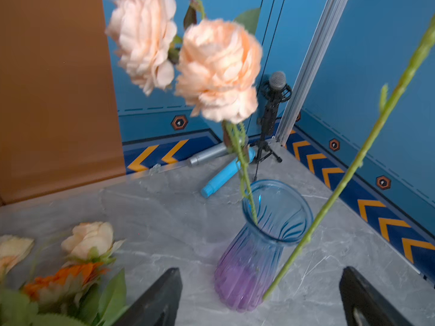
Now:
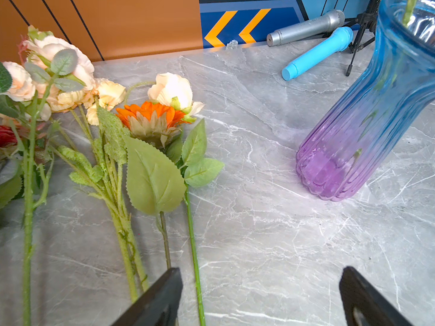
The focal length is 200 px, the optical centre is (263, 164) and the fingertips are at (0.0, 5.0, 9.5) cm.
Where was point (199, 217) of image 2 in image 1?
out of view
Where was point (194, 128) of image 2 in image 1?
[113, 278]
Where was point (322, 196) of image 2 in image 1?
[239, 309]
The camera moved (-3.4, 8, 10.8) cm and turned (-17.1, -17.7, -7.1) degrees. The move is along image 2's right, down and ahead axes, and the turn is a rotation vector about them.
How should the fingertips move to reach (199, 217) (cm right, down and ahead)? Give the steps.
In image 1: out of view, so can't triangulate
Estimated depth ≈ 27.2 cm
Right of the camera ≈ -8.7 cm
Down from the camera ≈ 6.7 cm
Offset = (right, down, depth) - fingertips = (-8.7, 6.7, 27.2) - (0.0, 5.0, 9.5) = (-8.7, 1.7, 17.7) cm
Between the fingers? no
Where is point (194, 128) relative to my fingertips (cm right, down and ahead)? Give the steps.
In image 1: (113, 278)
Lens distortion: small, but non-square pixels can throw off triangulation
Estimated depth ≈ 27.4 cm
Right of the camera ≈ -9.3 cm
Down from the camera ≈ -4.6 cm
Offset = (right, down, depth) - fingertips = (-9.3, -4.6, 27.4) - (0.0, 5.0, 9.5) = (-9.3, -9.6, 17.9) cm
Between the fingers? no
